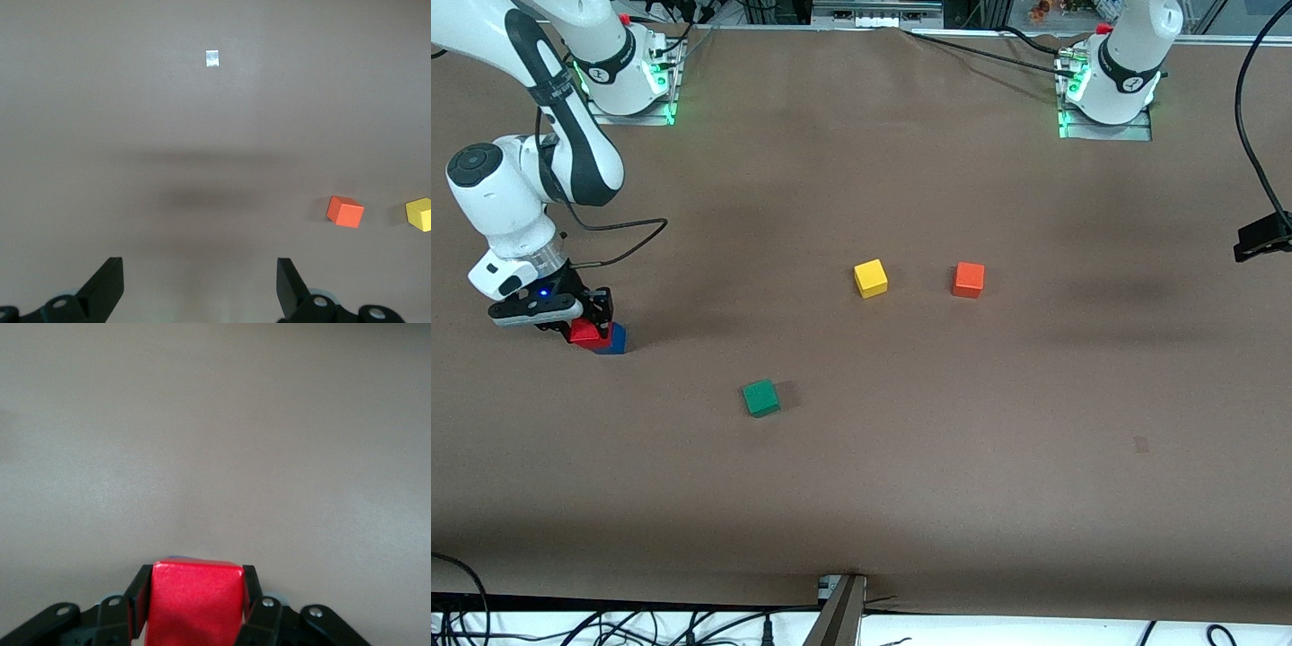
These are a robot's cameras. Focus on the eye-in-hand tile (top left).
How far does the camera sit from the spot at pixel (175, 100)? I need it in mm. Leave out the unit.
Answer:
523
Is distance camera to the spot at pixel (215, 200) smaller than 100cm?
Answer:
Yep
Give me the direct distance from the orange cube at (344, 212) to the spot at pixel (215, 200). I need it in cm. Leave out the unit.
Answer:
27.3
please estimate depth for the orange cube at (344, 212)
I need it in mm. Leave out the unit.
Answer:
540
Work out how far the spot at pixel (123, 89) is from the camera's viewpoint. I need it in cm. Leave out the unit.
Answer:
51.6
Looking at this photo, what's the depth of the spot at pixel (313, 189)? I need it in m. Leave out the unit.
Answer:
0.575
